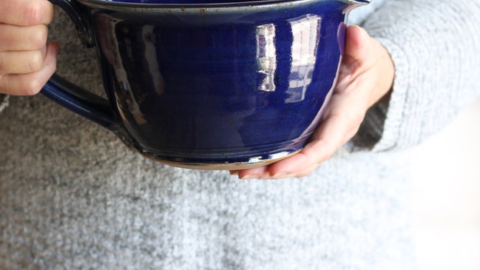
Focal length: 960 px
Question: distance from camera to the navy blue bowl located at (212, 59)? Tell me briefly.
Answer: Approximately 594 millimeters.

